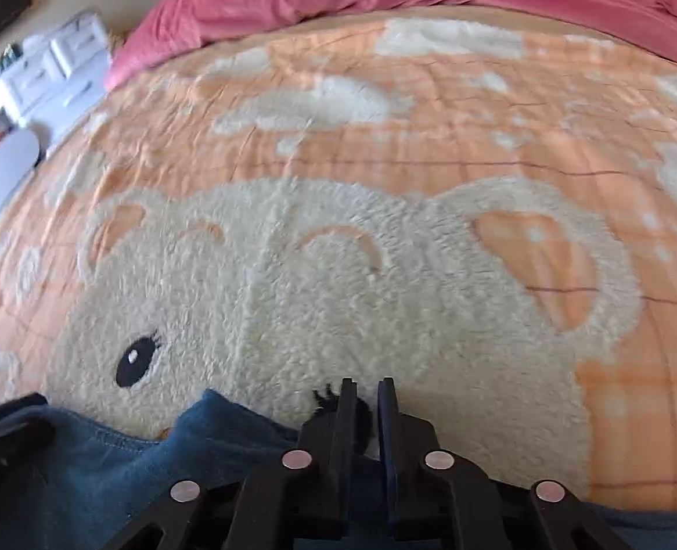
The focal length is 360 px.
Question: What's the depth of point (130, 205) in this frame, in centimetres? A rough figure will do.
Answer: 25 centimetres

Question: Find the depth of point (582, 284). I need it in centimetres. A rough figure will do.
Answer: 13 centimetres

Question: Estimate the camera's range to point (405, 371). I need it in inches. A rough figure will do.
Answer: 5 inches

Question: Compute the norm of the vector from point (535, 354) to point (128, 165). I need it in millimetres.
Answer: 372 millimetres

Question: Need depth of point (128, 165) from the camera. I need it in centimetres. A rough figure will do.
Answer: 31 centimetres

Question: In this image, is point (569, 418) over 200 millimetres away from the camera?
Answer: no

